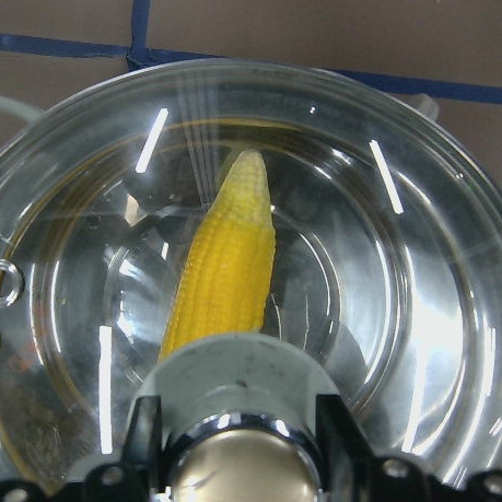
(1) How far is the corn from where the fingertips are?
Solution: Looks like 8.6 cm.
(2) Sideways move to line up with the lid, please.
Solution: Roughly 9.1 cm to the right for the lid.
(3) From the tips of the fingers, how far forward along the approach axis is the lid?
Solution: 9.8 cm ahead.
